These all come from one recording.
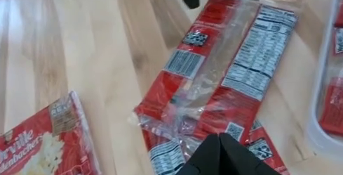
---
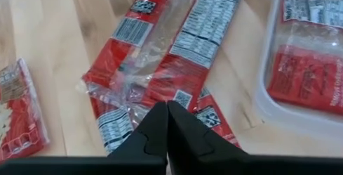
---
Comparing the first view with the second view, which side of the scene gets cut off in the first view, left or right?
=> right
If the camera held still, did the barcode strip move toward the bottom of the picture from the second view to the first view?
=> yes
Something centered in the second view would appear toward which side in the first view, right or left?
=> right
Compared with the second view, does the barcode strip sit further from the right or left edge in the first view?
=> left
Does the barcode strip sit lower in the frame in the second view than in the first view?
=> no
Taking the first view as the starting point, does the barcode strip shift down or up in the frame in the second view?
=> up
